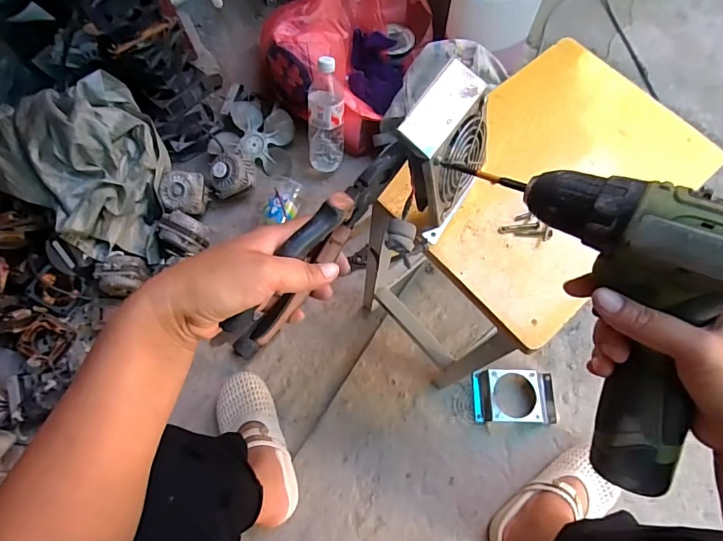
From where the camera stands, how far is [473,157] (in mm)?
391

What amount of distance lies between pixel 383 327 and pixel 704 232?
656 mm

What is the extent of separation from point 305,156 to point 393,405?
1.795 feet

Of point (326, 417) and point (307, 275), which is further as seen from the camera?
point (326, 417)

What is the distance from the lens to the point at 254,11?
1161 millimetres

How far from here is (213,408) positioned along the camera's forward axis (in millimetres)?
818

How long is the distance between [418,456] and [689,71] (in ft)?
3.569

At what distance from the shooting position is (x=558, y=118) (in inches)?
20.04

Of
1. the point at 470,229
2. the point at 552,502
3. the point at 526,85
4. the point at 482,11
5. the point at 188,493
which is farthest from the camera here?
the point at 482,11

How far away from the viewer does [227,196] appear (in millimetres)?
924

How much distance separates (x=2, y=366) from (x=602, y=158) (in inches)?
42.24

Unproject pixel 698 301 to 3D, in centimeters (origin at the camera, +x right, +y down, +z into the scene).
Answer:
(19.2, 1.7, 25.6)

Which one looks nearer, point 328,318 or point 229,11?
point 328,318

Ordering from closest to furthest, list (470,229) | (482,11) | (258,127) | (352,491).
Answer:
1. (470,229)
2. (352,491)
3. (482,11)
4. (258,127)

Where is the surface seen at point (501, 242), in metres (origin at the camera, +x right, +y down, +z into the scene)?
(0.141, -0.029, 0.451)

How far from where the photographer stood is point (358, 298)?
0.889m

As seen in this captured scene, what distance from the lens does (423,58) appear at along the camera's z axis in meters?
0.868

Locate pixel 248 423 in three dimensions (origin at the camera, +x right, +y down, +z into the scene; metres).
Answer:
(-0.190, 0.259, 0.756)

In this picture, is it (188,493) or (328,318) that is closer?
(188,493)

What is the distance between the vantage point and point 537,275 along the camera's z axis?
438 mm

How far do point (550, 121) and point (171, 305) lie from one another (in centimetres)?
44.6

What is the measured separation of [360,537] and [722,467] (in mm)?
616

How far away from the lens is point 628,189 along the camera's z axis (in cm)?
26.3
